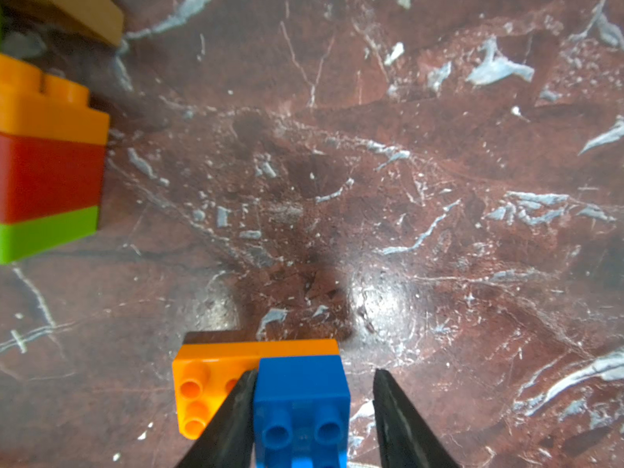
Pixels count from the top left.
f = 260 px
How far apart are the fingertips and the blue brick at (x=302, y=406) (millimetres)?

Measured from the fingertips, the blue brick at (x=302, y=406) is 13 millimetres away.

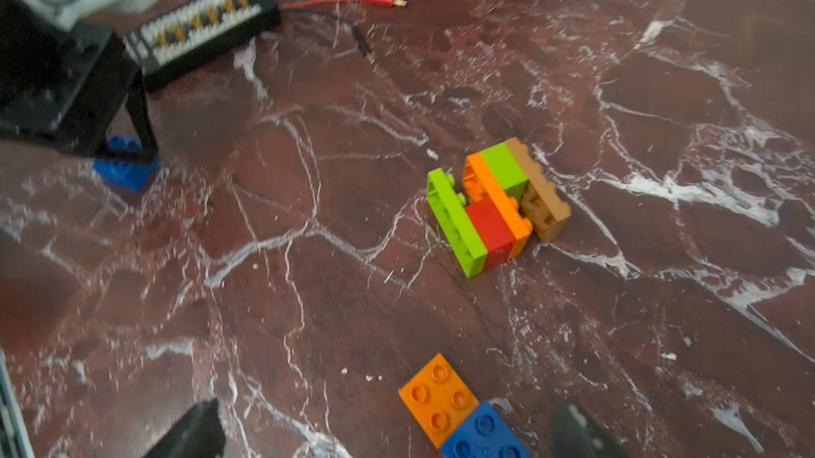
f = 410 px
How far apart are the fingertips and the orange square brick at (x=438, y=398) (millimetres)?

Measured from the fingertips, the orange square brick at (x=438, y=398) is 147 millimetres away.

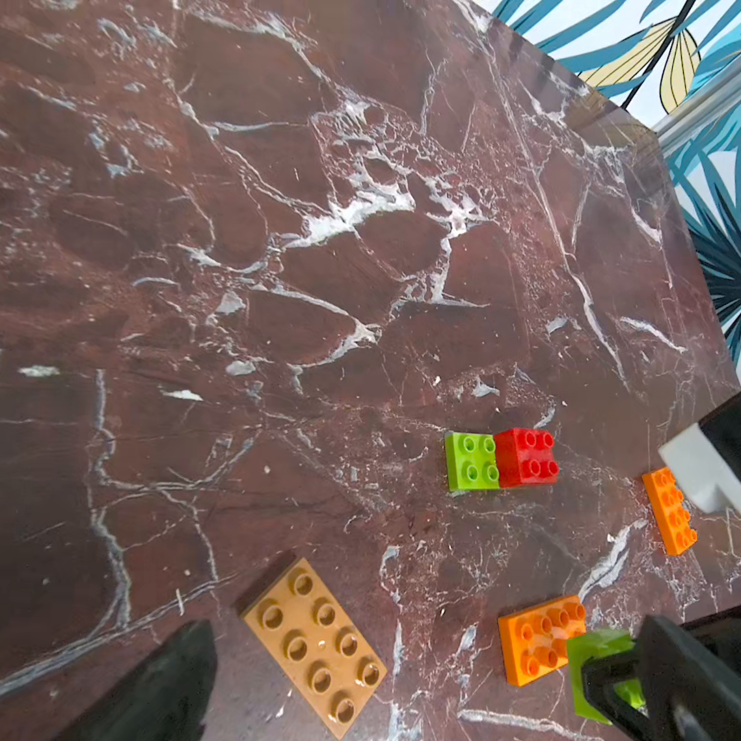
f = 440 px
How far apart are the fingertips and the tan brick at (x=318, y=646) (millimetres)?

Measured from the fingertips, the tan brick at (x=318, y=646) is 114 millimetres away.

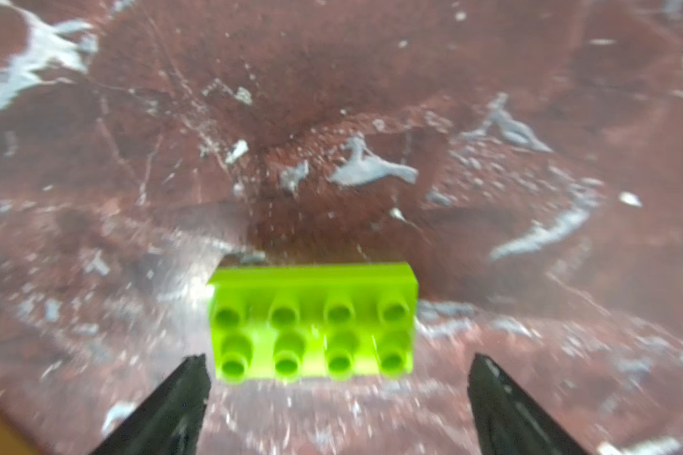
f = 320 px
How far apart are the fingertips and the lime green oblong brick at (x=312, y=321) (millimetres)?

Measured from the fingertips, the lime green oblong brick at (x=312, y=321) is 16 millimetres away.

